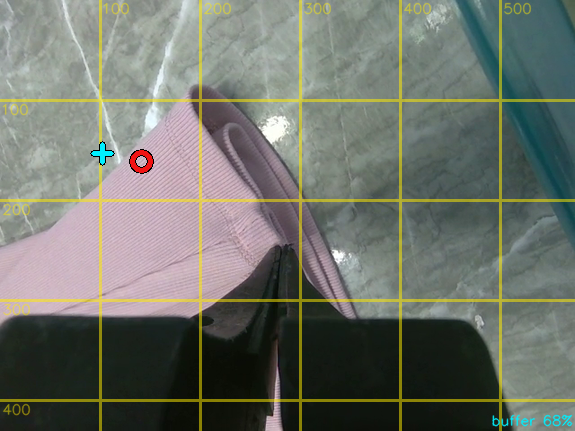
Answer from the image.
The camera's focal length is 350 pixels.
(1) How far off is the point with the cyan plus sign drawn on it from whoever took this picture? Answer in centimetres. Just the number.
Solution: 18.7
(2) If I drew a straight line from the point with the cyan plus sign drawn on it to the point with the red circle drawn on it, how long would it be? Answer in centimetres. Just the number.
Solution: 4.2
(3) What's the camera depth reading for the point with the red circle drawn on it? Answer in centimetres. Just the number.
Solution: 16.2
